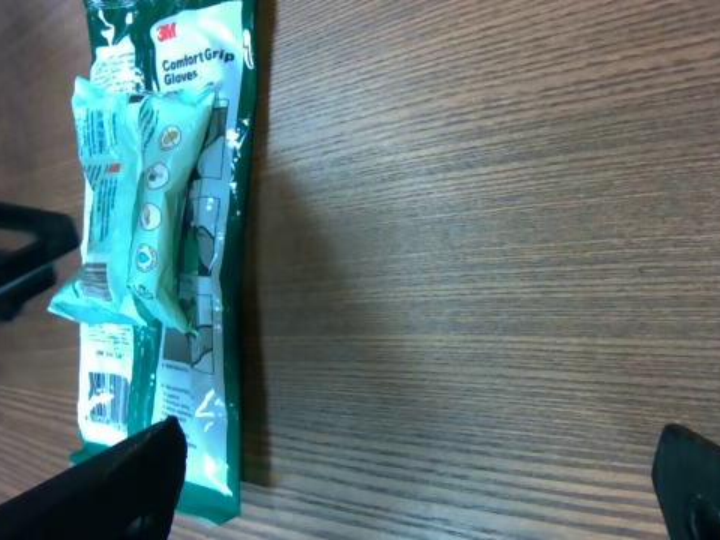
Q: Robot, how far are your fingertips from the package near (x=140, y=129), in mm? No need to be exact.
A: roughly 214 mm
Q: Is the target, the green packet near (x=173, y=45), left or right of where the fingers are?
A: left
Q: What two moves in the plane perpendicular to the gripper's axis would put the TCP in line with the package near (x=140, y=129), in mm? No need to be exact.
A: left: 134 mm and up: 36 mm
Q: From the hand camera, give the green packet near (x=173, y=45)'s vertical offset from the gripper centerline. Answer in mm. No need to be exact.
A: up: 73 mm
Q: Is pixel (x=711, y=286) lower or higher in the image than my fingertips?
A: higher
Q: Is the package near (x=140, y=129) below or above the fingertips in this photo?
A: above
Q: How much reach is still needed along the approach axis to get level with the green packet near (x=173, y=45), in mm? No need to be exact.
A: roughly 199 mm
